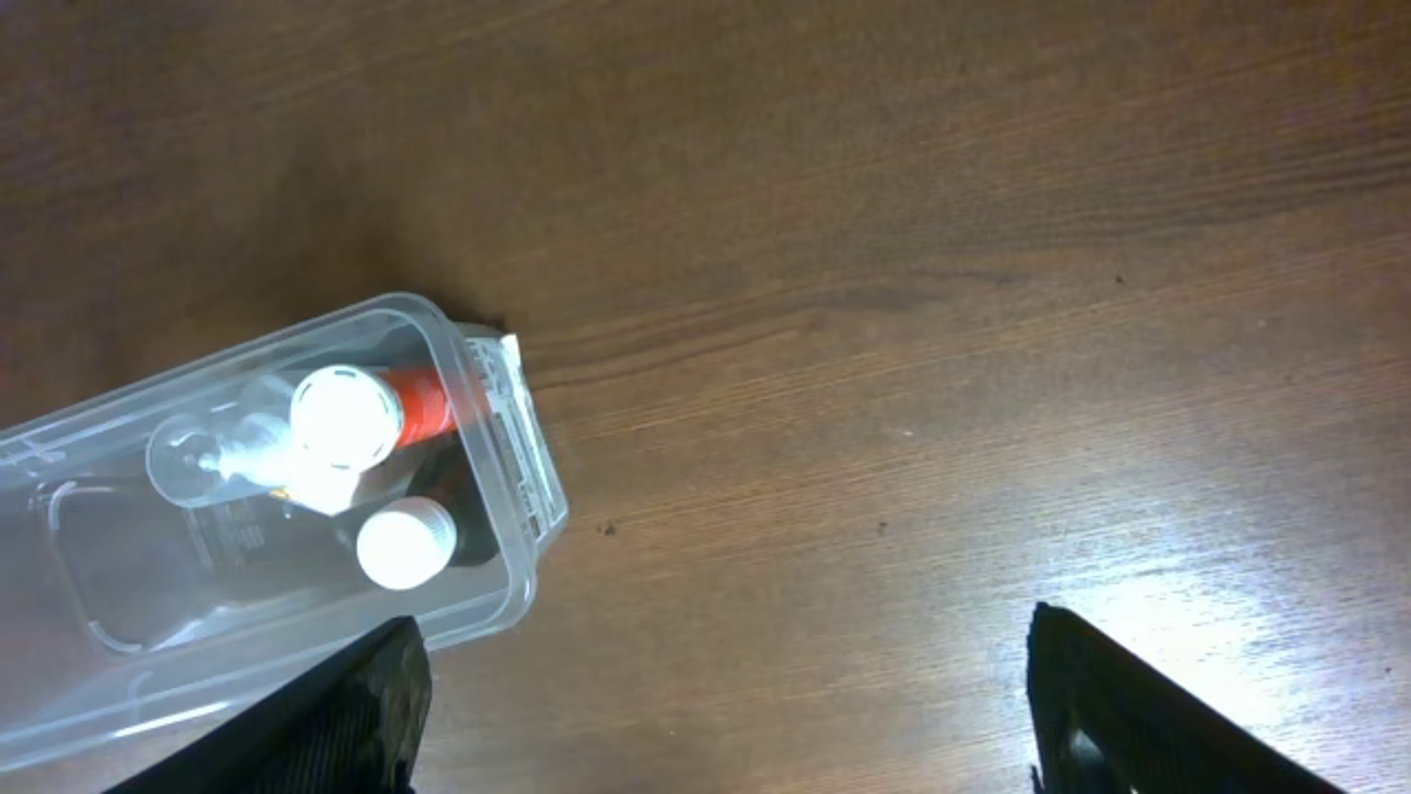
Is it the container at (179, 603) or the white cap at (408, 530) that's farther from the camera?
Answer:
Probably the container.
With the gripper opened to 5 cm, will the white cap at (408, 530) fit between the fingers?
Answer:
yes
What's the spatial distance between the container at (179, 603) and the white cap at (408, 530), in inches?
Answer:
Looks like 10 in.
